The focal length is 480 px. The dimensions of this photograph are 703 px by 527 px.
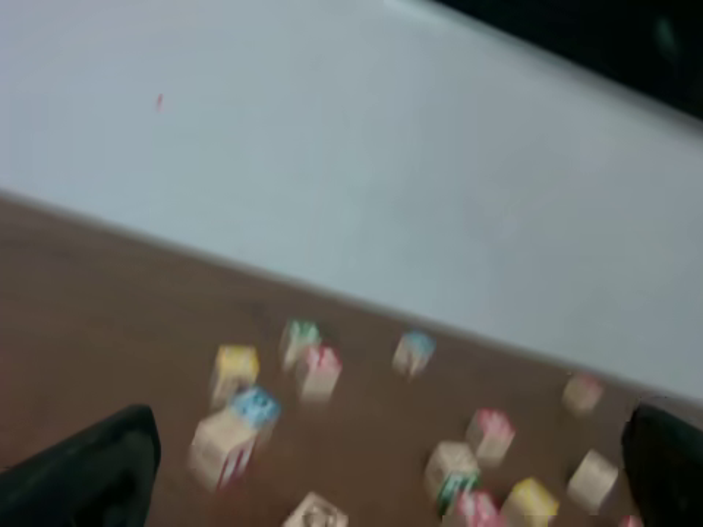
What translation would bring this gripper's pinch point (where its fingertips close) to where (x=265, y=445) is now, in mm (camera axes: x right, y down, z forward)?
(-70, 103, 268)

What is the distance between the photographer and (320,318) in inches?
22.45

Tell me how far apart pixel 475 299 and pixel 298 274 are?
0.809 feet

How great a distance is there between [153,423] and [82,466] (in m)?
0.02

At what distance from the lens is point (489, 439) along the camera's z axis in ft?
1.39

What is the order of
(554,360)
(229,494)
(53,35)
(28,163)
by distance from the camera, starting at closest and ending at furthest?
(229,494)
(53,35)
(28,163)
(554,360)

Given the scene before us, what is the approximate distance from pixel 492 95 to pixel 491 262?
0.22m

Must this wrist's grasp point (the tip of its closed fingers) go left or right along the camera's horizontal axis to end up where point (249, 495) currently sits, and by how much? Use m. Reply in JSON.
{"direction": "left", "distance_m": 0.073}

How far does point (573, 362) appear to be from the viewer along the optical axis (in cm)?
69.8

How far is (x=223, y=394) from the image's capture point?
0.39 metres

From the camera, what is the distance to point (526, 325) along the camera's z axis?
674 mm

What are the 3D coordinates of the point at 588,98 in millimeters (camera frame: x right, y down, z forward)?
(291, -203, 563)

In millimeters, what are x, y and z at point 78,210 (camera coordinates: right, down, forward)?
(-333, -66, 606)

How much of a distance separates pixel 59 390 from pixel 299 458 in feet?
0.58

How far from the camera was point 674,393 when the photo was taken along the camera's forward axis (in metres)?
0.72

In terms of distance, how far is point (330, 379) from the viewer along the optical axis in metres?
0.44

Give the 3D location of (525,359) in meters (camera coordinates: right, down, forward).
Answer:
(0.247, 0.136, 0.659)

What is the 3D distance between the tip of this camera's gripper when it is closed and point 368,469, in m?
0.31

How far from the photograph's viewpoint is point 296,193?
601mm

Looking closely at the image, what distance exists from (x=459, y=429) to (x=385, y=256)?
0.25 metres

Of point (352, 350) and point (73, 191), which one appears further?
point (73, 191)

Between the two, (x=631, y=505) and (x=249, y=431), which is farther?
(x=631, y=505)

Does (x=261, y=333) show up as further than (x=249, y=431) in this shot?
Yes

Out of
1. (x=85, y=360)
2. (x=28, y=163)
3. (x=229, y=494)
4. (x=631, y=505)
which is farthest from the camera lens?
(x=28, y=163)

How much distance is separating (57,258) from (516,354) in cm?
57.0

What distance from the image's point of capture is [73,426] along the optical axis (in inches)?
12.84

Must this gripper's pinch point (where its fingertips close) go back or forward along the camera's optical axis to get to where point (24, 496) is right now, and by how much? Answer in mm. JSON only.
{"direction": "back", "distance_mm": 26}
